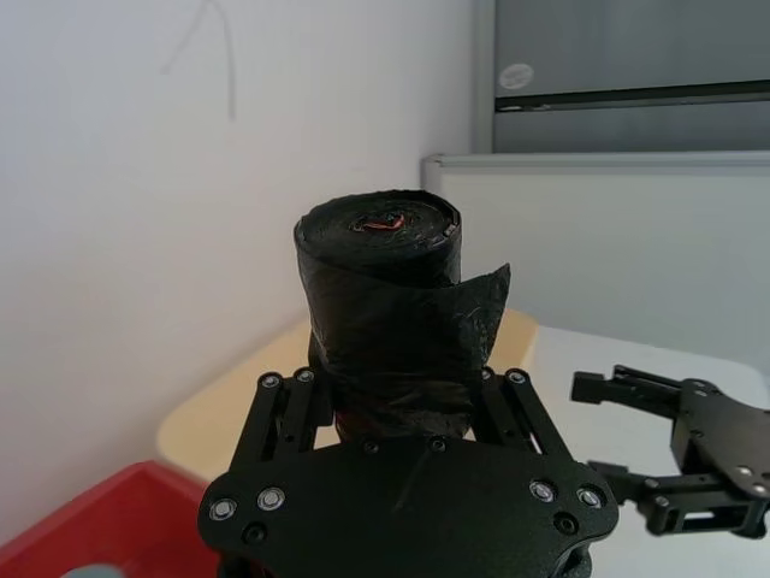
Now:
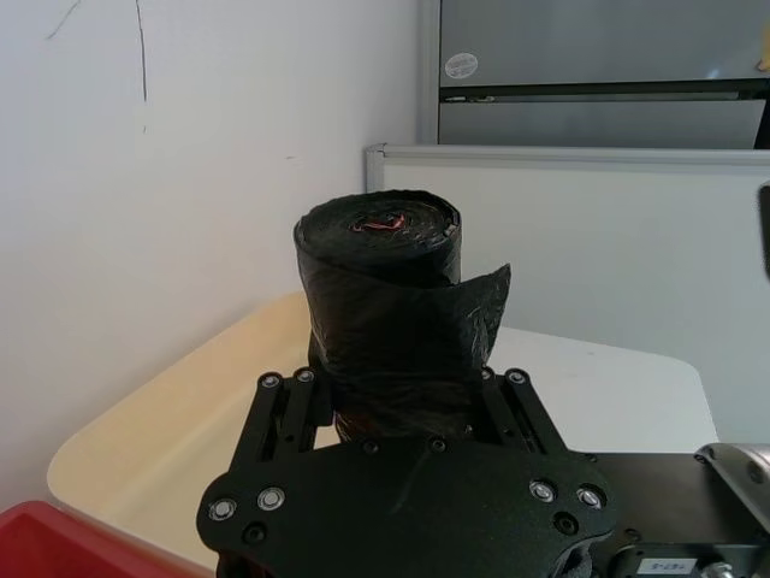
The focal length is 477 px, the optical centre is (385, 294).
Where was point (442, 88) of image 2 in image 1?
[497, 98]
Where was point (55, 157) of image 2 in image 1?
[163, 173]
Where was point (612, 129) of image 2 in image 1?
[672, 133]
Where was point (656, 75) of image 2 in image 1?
[718, 77]
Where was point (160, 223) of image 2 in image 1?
[243, 229]
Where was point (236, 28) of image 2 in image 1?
[308, 54]
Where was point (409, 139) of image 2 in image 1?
[465, 148]
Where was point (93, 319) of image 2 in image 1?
[188, 313]
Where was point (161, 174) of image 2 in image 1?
[244, 186]
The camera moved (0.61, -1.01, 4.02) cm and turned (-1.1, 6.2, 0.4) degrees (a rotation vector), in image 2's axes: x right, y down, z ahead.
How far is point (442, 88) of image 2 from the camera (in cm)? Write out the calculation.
In image 1: (497, 98)
Lens distortion: small
Without the rotation = (497, 98) rotated by (1.1, -6.2, -0.4) degrees = (443, 90)
Disparity in y = 90 - 88 = 2 px, too small to triangulate
Depth ≈ 109.4 cm
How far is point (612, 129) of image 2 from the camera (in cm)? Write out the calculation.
In image 1: (672, 133)
Lens distortion: small
Without the rotation = (672, 133) rotated by (1.1, -6.2, -0.4) degrees = (606, 130)
Disparity in x = 606 - 612 = -6 px, too small to triangulate
Depth ≈ 100.8 cm
